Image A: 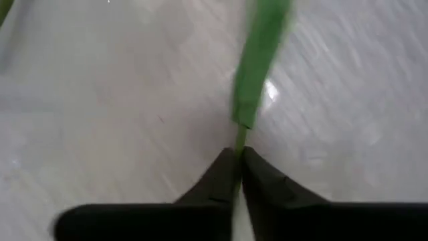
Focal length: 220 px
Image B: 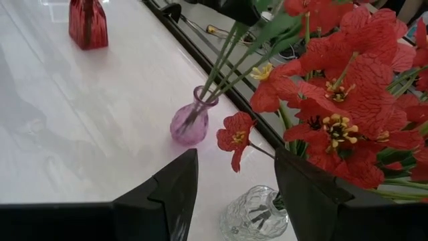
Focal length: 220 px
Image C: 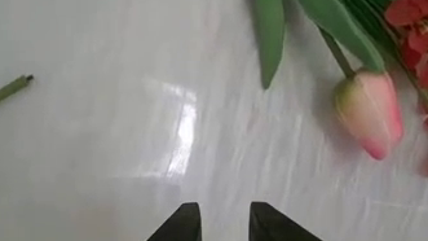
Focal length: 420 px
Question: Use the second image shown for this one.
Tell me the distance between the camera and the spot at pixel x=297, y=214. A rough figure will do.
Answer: Around 0.08 metres.

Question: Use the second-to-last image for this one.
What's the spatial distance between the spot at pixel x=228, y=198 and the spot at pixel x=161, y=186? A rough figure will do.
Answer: roughly 0.30 metres

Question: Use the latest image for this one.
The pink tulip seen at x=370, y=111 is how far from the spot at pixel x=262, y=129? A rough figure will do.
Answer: Best guess: 0.05 metres.

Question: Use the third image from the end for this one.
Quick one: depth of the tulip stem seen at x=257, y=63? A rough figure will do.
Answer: Depth: 0.11 metres.

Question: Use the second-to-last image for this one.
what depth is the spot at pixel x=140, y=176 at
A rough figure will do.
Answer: 0.31 metres, roughly.

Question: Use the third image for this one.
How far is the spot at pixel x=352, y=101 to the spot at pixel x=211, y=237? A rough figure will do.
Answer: roughly 0.10 metres

